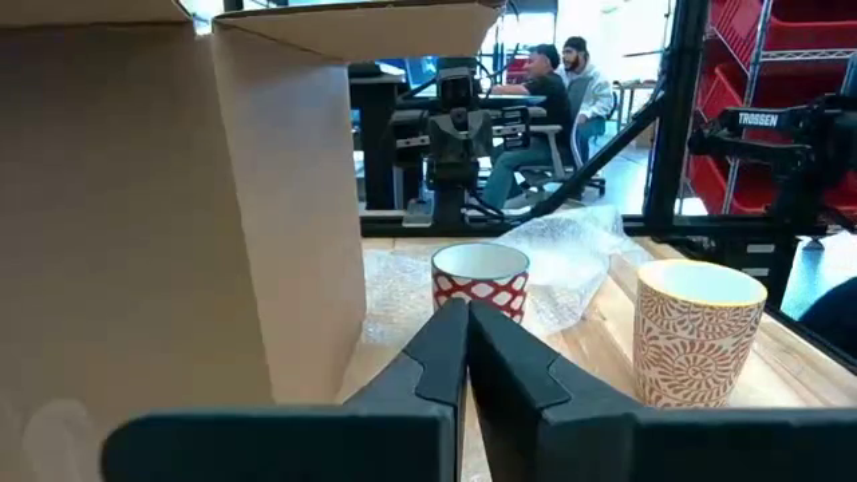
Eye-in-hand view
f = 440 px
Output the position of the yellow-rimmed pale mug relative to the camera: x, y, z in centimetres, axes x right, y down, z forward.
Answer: (19.4, 4.1, 31.1)
